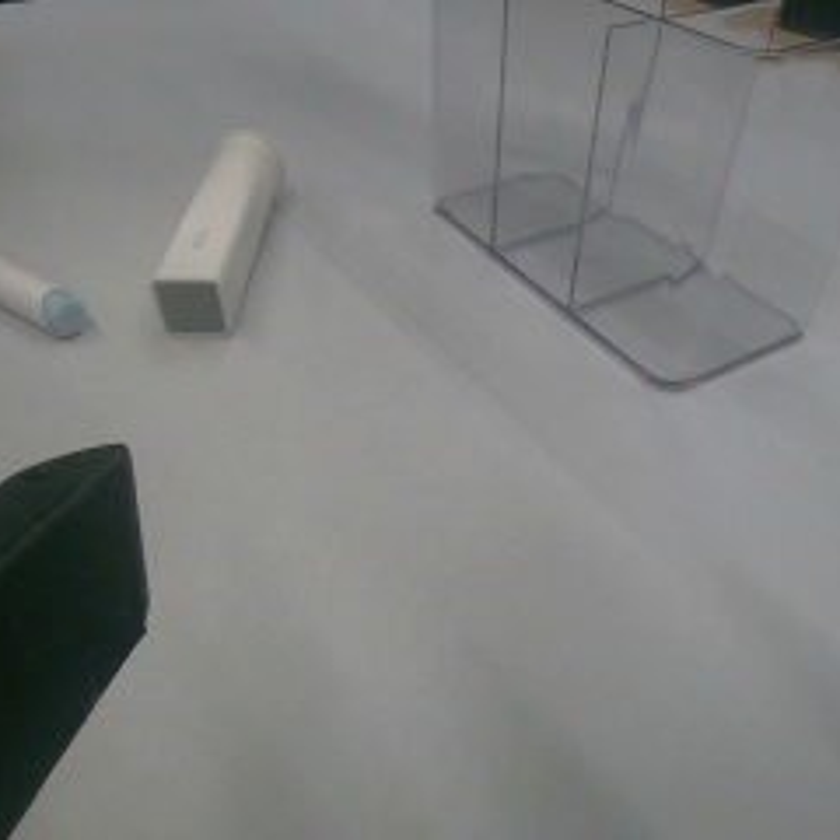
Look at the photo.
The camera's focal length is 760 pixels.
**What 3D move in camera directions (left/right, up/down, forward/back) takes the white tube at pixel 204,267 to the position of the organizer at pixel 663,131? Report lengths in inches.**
right: 4.5 inches, up: 0.9 inches, back: 1.5 inches

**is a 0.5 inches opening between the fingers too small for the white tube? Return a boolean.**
true

